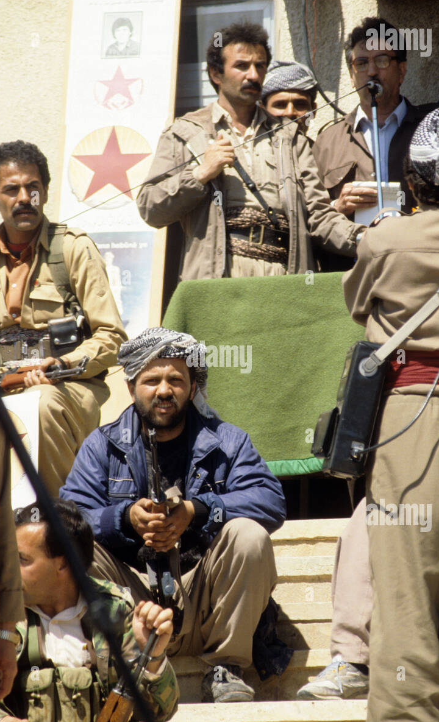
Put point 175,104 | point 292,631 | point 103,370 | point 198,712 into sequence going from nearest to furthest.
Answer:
point 198,712
point 292,631
point 103,370
point 175,104

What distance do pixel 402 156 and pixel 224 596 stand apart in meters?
4.35

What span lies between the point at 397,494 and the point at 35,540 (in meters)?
1.50

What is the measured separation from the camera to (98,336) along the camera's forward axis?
35.3 ft

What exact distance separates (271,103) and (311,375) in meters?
2.48

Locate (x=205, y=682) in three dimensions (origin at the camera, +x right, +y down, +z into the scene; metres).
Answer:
(-0.05, 1.09, 8.04)

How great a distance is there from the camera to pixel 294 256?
11.4 metres

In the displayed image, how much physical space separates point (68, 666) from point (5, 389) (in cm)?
352

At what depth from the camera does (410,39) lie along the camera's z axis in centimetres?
1493

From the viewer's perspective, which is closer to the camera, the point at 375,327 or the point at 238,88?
the point at 375,327

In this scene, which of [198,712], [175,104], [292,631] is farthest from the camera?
[175,104]

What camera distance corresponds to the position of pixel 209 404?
10.9 m

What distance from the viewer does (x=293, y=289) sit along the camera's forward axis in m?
10.7

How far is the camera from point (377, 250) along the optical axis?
667 centimetres

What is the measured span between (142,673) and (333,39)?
9.09 metres

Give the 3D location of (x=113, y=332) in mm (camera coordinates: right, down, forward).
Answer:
(-487, -131, 10861)

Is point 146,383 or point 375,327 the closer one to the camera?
point 375,327

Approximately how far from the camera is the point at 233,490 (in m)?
8.83

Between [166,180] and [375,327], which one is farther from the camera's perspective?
[166,180]

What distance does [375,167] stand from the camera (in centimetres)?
1193

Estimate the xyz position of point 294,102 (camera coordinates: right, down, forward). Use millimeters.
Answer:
(400, -1374, 12617)

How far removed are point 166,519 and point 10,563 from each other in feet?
7.23

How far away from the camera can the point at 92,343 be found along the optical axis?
35.1 feet
